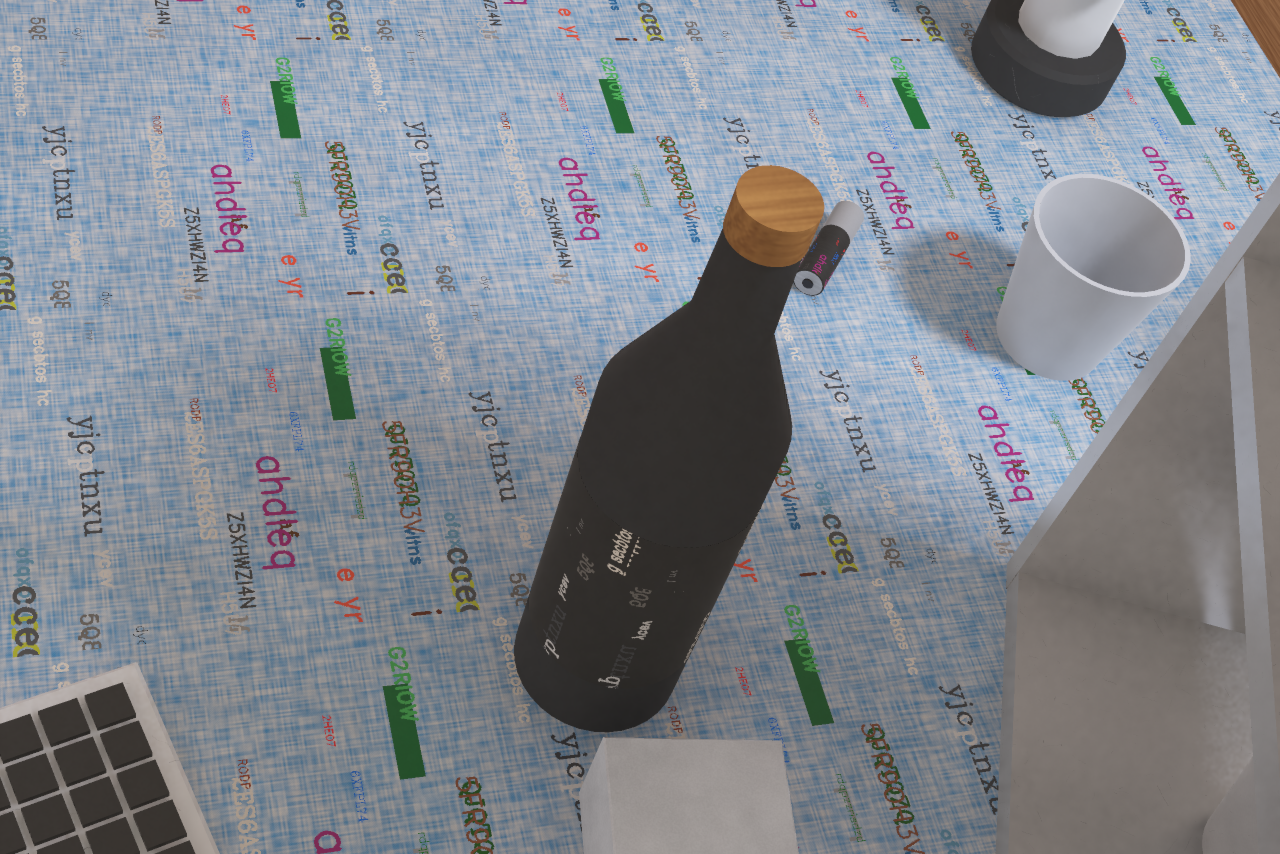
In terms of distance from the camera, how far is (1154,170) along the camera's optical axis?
1.124 metres

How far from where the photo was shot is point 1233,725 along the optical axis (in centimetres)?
85.9

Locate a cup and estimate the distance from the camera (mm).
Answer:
[1105,249], 997 mm

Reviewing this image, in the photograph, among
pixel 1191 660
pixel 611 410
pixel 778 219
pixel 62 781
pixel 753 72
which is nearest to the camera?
pixel 778 219

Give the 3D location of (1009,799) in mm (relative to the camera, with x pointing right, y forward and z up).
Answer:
(165, 808, -167)

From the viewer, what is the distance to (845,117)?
108.9cm

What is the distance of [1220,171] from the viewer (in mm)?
1138

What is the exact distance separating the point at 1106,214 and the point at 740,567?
0.982 ft

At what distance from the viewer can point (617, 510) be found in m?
0.678

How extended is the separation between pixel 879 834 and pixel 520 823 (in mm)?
161

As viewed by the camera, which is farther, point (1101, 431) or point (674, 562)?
point (1101, 431)

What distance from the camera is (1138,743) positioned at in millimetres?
840

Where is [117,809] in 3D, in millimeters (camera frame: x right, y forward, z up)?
(-206, 712, -151)

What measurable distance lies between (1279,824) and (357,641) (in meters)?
0.406

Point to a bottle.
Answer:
(669, 475)

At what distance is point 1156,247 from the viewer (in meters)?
0.973

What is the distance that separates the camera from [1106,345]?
3.169 ft

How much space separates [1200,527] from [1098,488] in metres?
0.054

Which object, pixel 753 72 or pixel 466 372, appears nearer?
pixel 466 372
